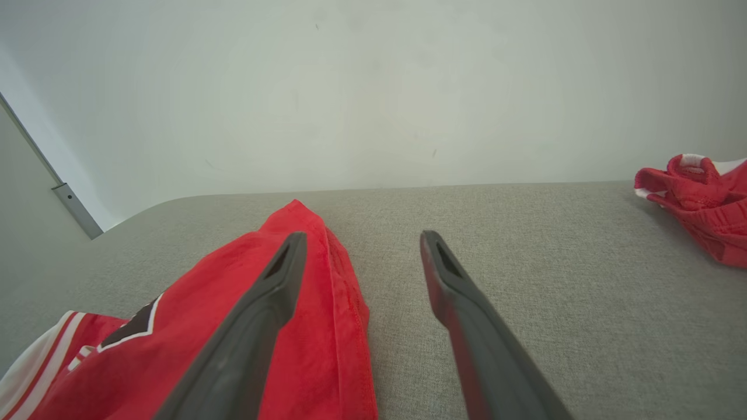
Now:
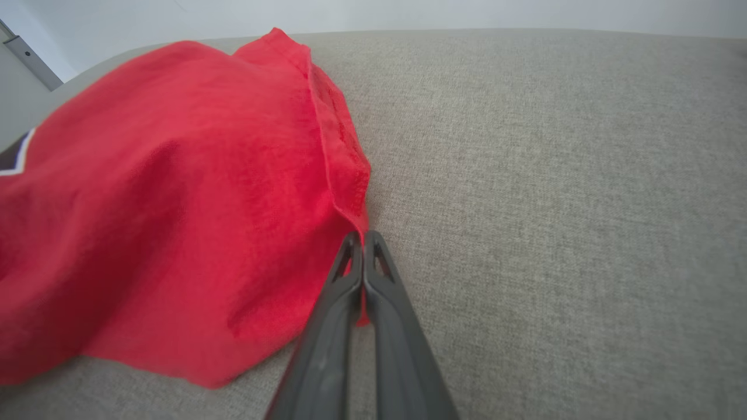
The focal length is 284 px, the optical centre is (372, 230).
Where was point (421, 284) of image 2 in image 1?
[409, 399]
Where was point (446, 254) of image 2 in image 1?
[425, 375]
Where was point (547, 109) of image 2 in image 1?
[487, 258]
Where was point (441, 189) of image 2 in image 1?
[419, 324]
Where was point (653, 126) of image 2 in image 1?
[559, 267]
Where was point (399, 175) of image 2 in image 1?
[389, 314]
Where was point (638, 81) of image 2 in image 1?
[549, 231]
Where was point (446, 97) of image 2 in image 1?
[419, 251]
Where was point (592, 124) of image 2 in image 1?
[518, 268]
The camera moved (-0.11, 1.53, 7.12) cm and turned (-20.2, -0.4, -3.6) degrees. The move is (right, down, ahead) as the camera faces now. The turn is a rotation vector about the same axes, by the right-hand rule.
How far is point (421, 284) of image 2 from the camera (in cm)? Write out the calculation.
In image 1: (409, 399)
Lens distortion: small
Corrected for the turn = (409, 399) rotated by (20.2, 0.4, 3.6) degrees = (400, 285)
Shift in x = 400 - 421 = -21 px
Pixels from centre = 400 - 372 = 28 px
Depth = (focal length * move right - pixels from centre * move ahead) / shift = (284 * (-0.11) - 28 * 7.12) / (-21) = (-31.24 - 199.36) / (-21) = -230.6 / (-21) = 11.0 cm
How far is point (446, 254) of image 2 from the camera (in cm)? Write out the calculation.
In image 1: (425, 375)
Lens distortion: small
Corrected for the turn = (425, 375) rotated by (20.2, 0.4, 3.6) degrees = (416, 267)
Shift in x = 416 - 446 = -30 px
Pixels from centre = 416 - 372 = 44 px
Depth = (focal length * move right - pixels from centre * move ahead) / shift = (284 * (-0.11) - 44 * 7.12) / (-30) = (-31.24 - 313.28) / (-30) = -344.52 / (-30) = 11.5 cm
